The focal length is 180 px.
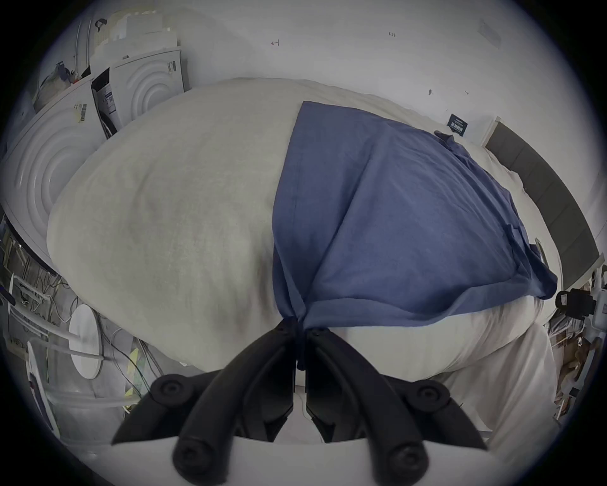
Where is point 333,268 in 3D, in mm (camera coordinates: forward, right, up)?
(157, 26, -22)

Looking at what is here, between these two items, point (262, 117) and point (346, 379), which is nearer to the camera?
point (346, 379)

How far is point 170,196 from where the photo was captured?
0.546ft

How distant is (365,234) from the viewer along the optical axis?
0.176 metres

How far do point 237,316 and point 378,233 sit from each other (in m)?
0.155

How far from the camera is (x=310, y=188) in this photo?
7.93 inches

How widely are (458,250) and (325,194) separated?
0.629 ft

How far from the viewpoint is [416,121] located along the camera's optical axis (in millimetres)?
501

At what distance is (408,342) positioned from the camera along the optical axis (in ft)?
0.419

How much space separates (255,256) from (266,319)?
0.051m

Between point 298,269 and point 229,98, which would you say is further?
point 229,98

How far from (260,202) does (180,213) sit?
87 millimetres

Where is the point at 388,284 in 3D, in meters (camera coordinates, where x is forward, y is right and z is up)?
(0.156, 0.081, -0.039)

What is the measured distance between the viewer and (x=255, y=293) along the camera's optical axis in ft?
0.421

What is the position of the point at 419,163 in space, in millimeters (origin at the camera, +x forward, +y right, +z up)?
(265, 213, 148)

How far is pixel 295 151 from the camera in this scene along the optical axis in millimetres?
231

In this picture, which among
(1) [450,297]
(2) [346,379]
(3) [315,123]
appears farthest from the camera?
(3) [315,123]

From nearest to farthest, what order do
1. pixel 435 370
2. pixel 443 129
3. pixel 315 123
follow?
1. pixel 435 370
2. pixel 315 123
3. pixel 443 129

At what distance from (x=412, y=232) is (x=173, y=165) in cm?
33.1

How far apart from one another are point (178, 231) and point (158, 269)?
0.136 ft

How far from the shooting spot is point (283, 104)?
0.366 metres

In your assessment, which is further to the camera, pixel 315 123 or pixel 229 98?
pixel 229 98

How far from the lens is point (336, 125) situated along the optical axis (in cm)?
30.0
